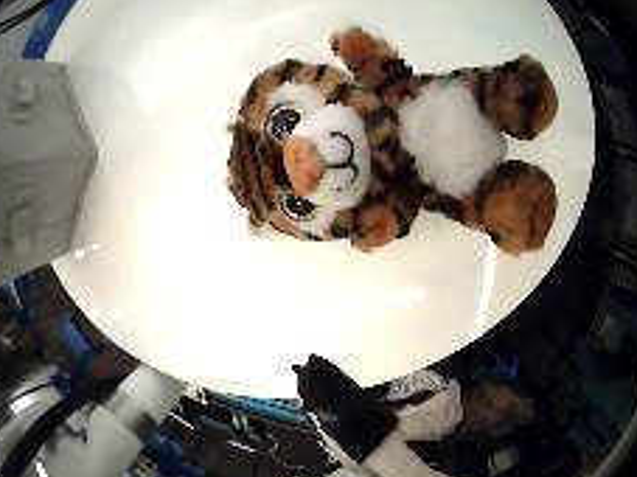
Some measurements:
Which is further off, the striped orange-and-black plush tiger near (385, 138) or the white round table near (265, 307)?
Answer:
white round table
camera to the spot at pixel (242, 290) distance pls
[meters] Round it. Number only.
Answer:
0.18
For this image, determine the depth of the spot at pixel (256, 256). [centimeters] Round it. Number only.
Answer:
17
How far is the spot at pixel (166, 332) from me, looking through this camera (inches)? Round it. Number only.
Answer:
8
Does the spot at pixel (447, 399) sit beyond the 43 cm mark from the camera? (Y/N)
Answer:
Y.
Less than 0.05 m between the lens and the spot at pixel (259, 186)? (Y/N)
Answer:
N.
